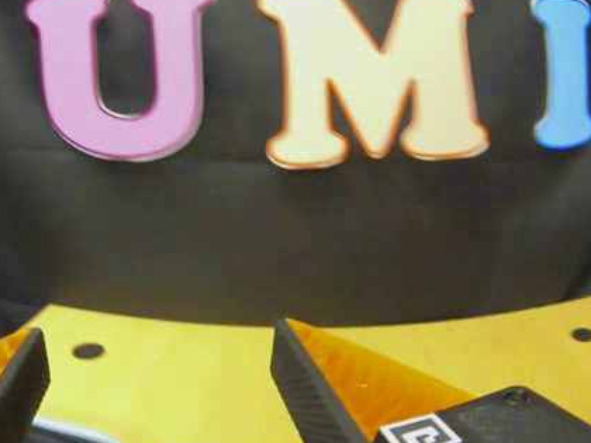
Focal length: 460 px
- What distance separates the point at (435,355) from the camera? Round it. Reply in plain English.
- That's 65 cm.
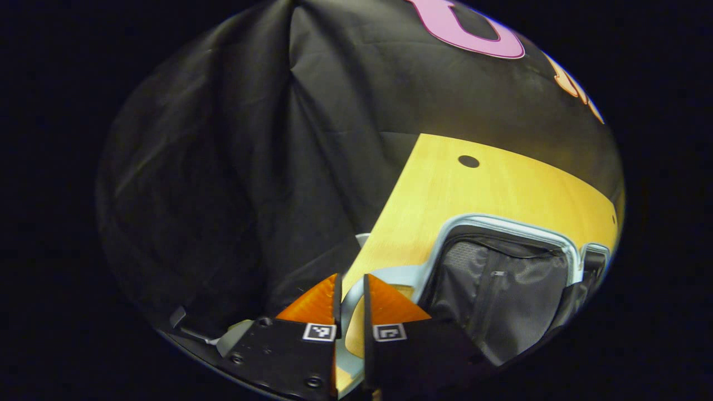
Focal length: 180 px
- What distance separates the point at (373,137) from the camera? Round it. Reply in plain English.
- That's 53 cm.
